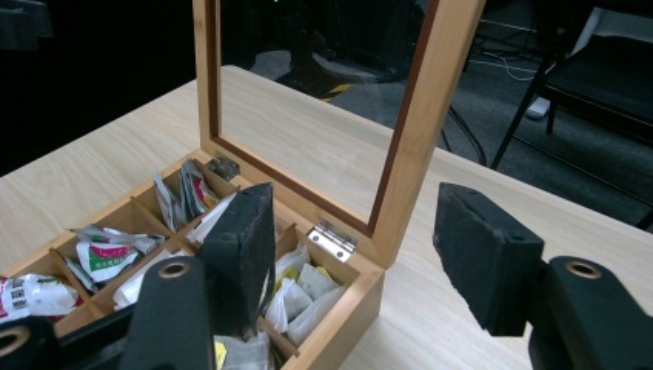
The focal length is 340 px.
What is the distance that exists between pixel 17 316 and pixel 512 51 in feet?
7.303

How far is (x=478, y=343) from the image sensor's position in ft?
0.883

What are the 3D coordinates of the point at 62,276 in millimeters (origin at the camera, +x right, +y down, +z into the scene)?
(-215, 75, 271)

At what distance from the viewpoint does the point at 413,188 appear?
0.204 m

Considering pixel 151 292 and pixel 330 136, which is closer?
pixel 151 292

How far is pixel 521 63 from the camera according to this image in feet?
5.850

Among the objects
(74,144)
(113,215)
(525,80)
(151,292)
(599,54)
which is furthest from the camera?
(525,80)

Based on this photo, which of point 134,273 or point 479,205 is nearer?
point 479,205

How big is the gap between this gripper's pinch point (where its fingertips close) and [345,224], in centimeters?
14.1

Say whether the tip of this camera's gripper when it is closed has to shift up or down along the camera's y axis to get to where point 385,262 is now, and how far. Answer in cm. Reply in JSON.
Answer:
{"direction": "down", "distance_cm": 4.9}

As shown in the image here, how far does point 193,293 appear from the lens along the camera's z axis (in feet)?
0.200

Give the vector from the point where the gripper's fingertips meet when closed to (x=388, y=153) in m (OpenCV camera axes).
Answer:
(0.030, -0.026, 0.094)

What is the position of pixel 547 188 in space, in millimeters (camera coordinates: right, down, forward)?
(795, 16, 1192)

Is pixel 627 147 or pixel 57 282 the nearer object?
pixel 57 282

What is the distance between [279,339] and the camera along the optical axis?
0.210 meters

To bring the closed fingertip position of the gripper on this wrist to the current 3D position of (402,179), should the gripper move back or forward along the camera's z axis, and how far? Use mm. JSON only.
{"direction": "forward", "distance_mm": 94}

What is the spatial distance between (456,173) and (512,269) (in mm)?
359

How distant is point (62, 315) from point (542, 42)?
2254 mm

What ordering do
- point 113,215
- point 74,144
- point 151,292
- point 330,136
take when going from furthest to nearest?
point 74,144, point 113,215, point 330,136, point 151,292

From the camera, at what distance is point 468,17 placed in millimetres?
154

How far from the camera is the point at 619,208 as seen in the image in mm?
1112

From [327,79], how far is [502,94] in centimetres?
164.3

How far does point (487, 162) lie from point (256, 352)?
1288mm

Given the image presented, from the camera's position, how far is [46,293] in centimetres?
24.5

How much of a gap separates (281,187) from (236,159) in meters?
0.060

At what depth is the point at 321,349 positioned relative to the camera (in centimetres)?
20.3

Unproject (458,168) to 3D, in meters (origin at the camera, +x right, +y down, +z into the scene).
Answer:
(0.162, -0.019, 0.409)
